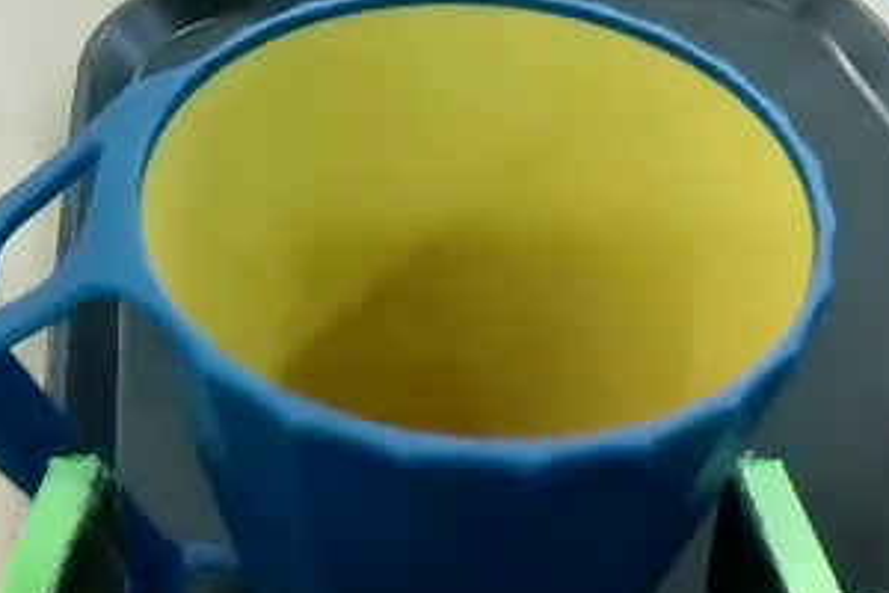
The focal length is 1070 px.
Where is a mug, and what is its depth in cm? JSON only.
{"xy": [478, 250], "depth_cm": 15.4}
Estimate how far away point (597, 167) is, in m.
0.145
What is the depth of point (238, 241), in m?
0.134
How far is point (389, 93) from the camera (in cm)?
14.5
